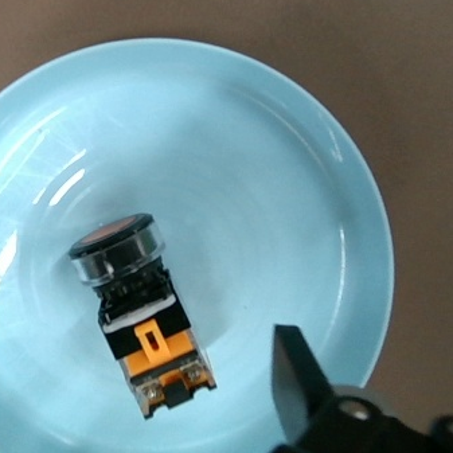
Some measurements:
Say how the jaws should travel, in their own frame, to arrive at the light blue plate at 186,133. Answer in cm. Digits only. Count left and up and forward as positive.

[-2.0, 6.9, 4.9]

